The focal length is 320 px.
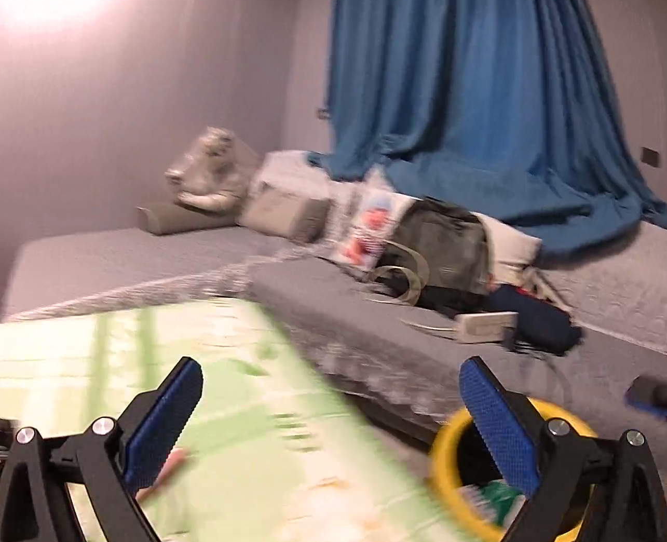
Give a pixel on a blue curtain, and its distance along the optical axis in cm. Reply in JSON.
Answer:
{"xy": [462, 60], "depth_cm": 134.1}

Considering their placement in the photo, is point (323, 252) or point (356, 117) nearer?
point (323, 252)

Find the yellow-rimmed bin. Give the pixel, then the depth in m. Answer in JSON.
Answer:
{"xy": [441, 455], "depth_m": 0.329}

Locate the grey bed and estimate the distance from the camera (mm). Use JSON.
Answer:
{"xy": [367, 327], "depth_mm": 886}

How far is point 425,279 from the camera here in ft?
3.428

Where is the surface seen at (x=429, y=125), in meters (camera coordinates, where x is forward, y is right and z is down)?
(1.464, 0.490, -0.744)

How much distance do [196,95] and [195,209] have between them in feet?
2.581

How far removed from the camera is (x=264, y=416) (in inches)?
12.91

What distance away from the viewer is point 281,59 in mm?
2105

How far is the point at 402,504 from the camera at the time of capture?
0.230 m

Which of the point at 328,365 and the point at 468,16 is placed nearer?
the point at 328,365

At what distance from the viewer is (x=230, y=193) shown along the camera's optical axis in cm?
185.4

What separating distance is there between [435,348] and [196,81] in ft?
6.658

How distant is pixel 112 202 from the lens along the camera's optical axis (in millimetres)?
1510

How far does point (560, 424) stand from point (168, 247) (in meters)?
1.522

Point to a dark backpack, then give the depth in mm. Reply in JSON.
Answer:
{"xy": [441, 247], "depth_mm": 1089}

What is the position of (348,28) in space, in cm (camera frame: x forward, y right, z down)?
(165.4, 9.8, -159.5)

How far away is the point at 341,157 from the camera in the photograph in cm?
176.0

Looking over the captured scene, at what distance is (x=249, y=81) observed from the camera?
6.462ft

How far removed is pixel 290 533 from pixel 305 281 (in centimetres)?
94.5

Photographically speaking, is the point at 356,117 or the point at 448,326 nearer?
the point at 448,326
